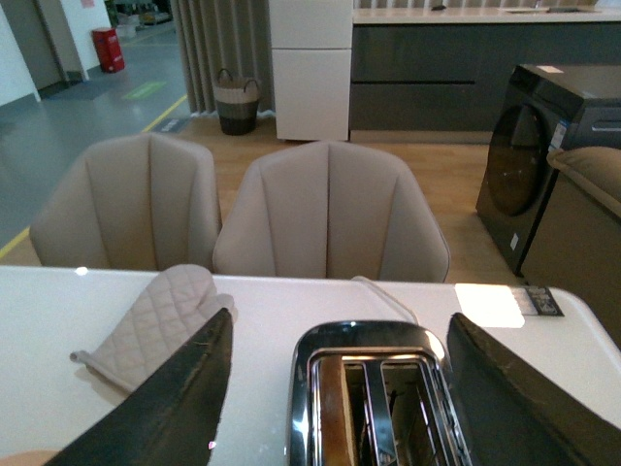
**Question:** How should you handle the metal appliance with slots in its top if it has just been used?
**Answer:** Let it cool; avoid the hot slots.

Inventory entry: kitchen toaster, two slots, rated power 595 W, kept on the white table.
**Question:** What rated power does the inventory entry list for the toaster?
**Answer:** The toaster's listed rated power is 595 W.

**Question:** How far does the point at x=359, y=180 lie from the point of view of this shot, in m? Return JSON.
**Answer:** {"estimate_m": 0.859}

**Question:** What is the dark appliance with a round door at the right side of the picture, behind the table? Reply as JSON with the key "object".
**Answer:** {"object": "washing machine"}

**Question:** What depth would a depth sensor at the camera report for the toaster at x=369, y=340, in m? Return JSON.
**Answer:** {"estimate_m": 0.381}

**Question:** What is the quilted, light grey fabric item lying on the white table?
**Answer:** It is an oven mitt.

